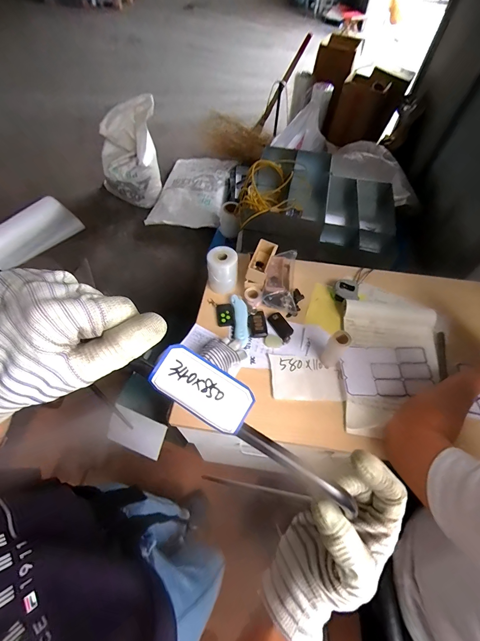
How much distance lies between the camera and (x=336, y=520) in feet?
0.673

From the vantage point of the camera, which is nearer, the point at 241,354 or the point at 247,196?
the point at 241,354

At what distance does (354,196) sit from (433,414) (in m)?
1.391

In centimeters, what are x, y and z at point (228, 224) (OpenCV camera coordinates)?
(-6.1, -51.0, 156.3)

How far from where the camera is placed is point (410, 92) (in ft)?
6.734

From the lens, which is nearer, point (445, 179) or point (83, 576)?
point (83, 576)

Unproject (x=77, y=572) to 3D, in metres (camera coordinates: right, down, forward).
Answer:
(-0.127, 0.197, 0.229)

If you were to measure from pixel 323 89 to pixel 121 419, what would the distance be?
2.142 meters

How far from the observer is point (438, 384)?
61.0cm

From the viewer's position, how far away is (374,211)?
62.12 inches

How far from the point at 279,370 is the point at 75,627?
49.5 cm

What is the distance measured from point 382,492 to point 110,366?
0.691ft

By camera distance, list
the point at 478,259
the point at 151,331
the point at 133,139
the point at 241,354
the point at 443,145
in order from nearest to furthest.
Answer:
the point at 151,331 < the point at 241,354 < the point at 478,259 < the point at 133,139 < the point at 443,145

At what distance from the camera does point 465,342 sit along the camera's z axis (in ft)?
2.196

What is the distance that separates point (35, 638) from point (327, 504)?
20.1 cm

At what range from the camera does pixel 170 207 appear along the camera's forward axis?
5.592 ft

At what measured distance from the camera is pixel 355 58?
1.861m

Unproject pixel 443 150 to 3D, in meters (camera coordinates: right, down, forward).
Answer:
(1.234, -1.028, 1.780)

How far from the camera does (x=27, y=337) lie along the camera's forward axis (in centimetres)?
14.9

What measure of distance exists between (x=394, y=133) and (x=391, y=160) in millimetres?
778

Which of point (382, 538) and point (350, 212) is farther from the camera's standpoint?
point (350, 212)

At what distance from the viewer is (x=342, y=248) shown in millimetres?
1392

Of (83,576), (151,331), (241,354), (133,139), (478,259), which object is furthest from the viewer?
(133,139)
